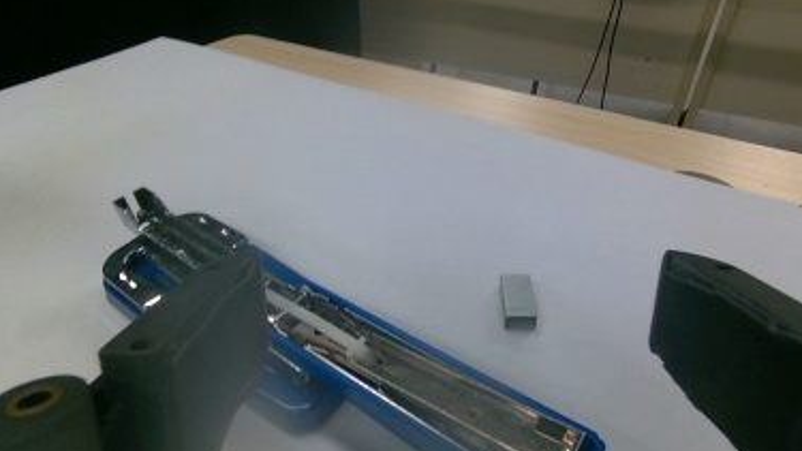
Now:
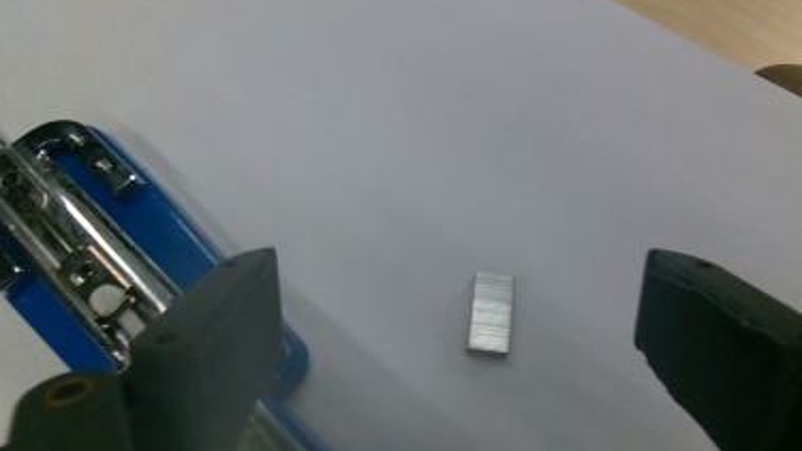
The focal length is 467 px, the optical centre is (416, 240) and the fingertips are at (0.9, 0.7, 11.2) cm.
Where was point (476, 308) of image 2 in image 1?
[505, 293]
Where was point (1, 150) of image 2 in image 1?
[161, 221]
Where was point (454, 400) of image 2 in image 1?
[502, 357]
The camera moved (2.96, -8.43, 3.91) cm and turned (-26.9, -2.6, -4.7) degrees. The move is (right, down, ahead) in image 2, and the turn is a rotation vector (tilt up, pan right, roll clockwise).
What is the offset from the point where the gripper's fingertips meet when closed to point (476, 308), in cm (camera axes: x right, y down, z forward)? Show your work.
In image 1: (505, 293)
Lens distortion: small
Without the rotation = (505, 293) rotated by (26.9, 2.6, 4.7) degrees = (538, 75)
Parallax in y = 75 - 308 = -233 px
Pixels from centre = 75 - 240 = -165 px
Depth = (focal length * move down - pixels from centre * move ahead) / parallax = (467 * (-8.43) - (-165) * 3.91) / (-233) = (-3936.81 - (-645.15)) / (-233) = -3291.66 / (-233) = 14.1 cm
Right of the camera = (x - centre x) * depth / focal length = (476 - 416) * 14.1 / 467 = 1.8 cm
Down from the camera = (y - centre y) * depth / focal length = (308 - 240) * 14.1 / 467 = 2.1 cm
Offset = (right, down, depth) - fingertips = (1.8, 2.1, 14.1) - (0.9, 0.7, 11.2) = (0.9, 1.4, 2.9) cm
If I closed now, would that point be between the fingertips? no
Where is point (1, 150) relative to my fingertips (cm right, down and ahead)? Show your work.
In image 1: (161, 221)
Lens distortion: small
Without the rotation = (161, 221) rotated by (26.9, 2.6, 4.7) degrees = (164, -42)
Parallax in y = -42 - 150 = -192 px
Pixels from centre = -42 - 240 = -282 px
Depth = (focal length * move down - pixels from centre * move ahead) / parallax = (467 * (-8.43) - (-282) * 3.91) / (-192) = (-3936.81 - (-1102.62)) / (-192) = -2834.19 / (-192) = 14.8 cm
Right of the camera ~ -13.3 cm
Down from the camera ~ -2.9 cm
Offset = (right, down, depth) - fingertips = (-13.3, -2.9, 14.8) - (0.9, 0.7, 11.2) = (-14.2, -3.6, 3.6) cm
If I closed now, would that point be between the fingertips? no
